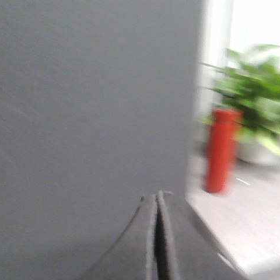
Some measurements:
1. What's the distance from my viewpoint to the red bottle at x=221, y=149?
67.5 centimeters.
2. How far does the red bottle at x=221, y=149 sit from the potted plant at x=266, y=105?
20.7 centimeters.
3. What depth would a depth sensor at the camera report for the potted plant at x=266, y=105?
75.7 centimeters.
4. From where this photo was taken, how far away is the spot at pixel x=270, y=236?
56.0 centimeters.
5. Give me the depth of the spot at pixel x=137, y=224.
8.9 centimeters.
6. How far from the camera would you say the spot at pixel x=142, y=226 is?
8.7 centimeters.
